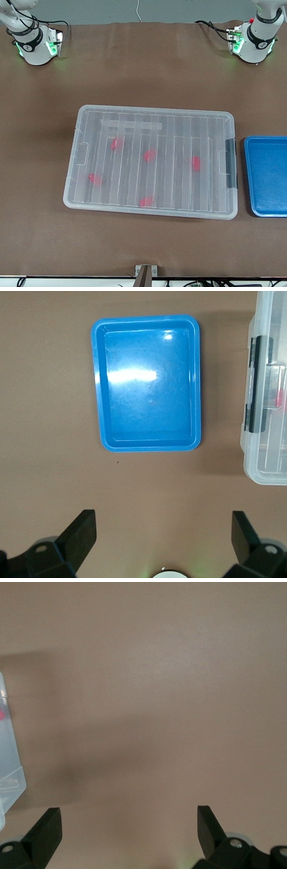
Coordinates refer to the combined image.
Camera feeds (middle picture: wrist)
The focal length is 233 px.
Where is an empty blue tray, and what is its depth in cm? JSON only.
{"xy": [99, 386], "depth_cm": 58.4}
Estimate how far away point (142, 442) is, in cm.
63.0
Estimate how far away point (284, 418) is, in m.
0.61
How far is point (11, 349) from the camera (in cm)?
59.8
